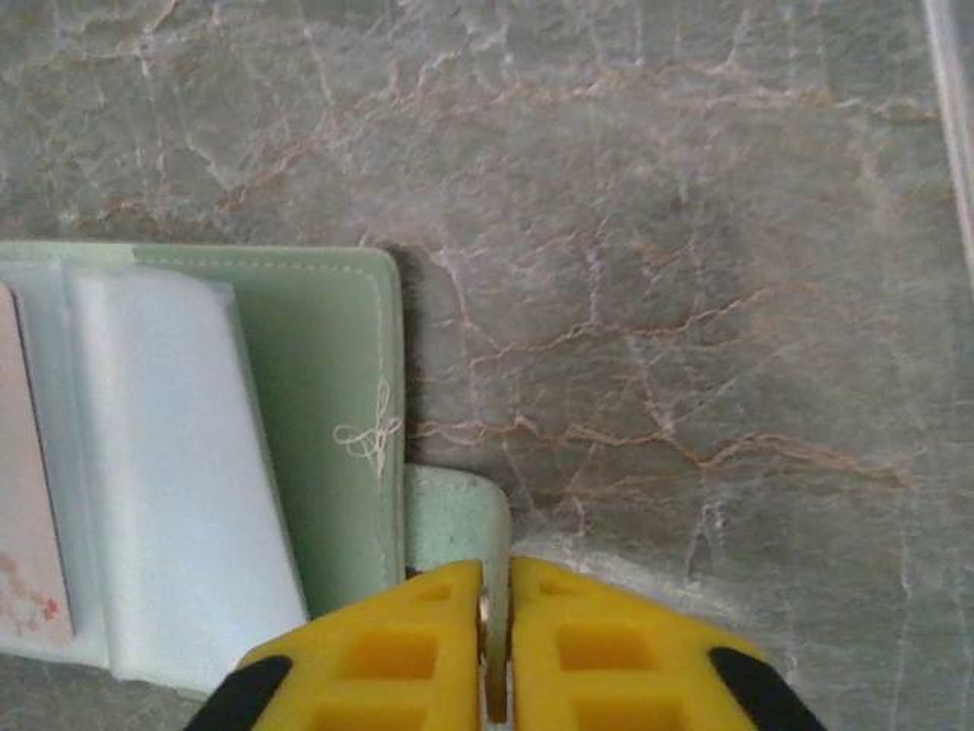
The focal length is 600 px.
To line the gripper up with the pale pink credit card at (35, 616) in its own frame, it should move 4.3 inches to the left and 1.7 inches down.
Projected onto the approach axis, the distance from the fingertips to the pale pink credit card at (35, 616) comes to 1.2 inches.
